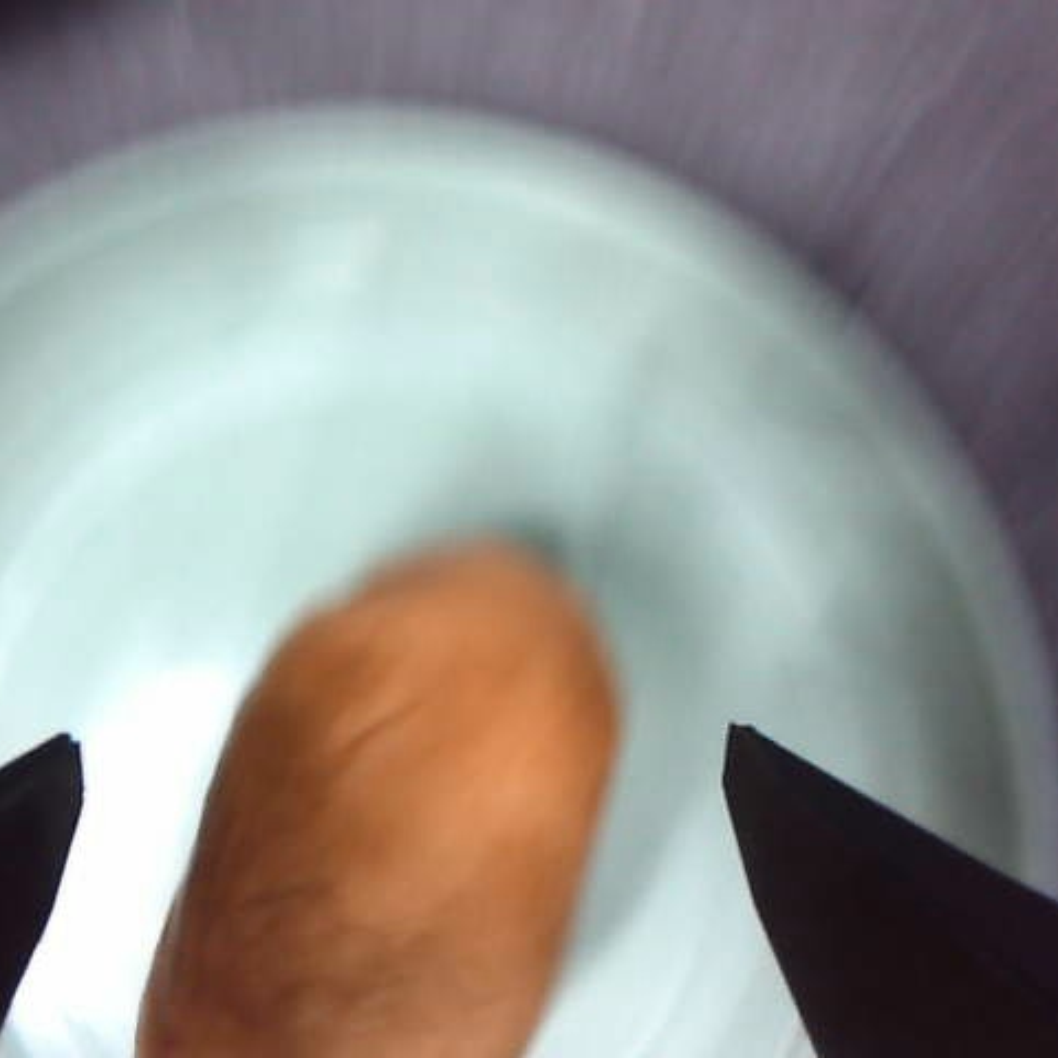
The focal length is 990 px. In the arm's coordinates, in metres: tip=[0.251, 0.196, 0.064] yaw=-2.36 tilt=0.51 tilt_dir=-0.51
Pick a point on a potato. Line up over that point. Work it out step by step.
Potato: at (393, 827)
Where the gripper would land: (411, 764)
Gap right in the image ≈ 0.001 m
Gap up in the image ≈ -0.004 m
Image right, in the arm's axes = (cos(yaw), sin(yaw)) = (cos(-2.36), sin(-2.36)) = (-0.710, -0.704)
Image up, in the arm's axes = (-sin(yaw), cos(yaw)) = (0.704, -0.710)
Move = gap right · image right + gap up · image up = 0.001 · (-0.710, -0.704) + (-0.004) · (0.704, -0.710) = (-0.004, 0.002) m
Goal = tip + move = (0.251, 0.196) + (-0.004, 0.002) = (0.247, 0.198) m
Distance to move = √((-0.004)² + 0.002²) = 0.004 m
Lined up to begin with (within 0.02 m)? 0.004 < 0.02, so yes
